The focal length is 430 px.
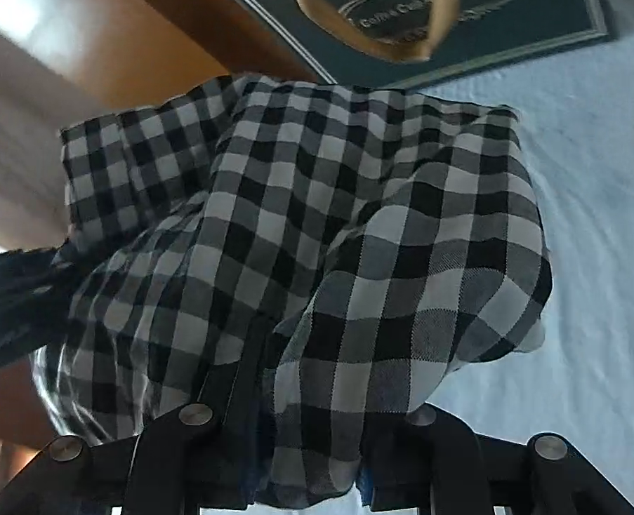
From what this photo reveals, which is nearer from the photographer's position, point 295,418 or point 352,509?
point 295,418

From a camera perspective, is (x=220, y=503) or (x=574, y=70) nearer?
(x=220, y=503)

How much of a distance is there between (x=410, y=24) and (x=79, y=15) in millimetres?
515

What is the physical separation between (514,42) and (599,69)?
8.1 centimetres

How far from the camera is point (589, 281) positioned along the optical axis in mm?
223

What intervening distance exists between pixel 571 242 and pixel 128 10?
61.2 centimetres

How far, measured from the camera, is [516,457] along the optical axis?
0.070 m

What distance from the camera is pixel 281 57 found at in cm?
63.0

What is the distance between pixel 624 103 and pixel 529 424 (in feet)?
0.748

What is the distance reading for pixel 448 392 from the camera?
0.256 metres

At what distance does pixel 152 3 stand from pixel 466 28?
427mm

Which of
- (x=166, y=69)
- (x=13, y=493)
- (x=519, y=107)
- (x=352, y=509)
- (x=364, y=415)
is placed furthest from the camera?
(x=166, y=69)

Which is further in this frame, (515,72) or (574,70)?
(515,72)

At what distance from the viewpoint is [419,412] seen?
0.275 ft

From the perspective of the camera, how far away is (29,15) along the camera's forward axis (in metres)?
0.516

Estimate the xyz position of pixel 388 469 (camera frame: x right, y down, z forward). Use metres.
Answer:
(0.013, 0.039, 0.071)

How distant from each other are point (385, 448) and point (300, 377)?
24mm

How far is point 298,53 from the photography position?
15.42 inches

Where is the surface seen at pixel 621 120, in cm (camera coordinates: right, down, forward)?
(21.6, -9.1, 23.9)

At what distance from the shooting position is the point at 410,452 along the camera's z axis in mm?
75

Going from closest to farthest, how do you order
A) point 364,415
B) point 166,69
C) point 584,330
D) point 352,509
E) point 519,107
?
point 364,415, point 584,330, point 352,509, point 519,107, point 166,69

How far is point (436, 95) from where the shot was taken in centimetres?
37.0

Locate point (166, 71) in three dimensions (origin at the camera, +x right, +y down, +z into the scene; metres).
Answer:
(-0.240, -0.292, 0.614)
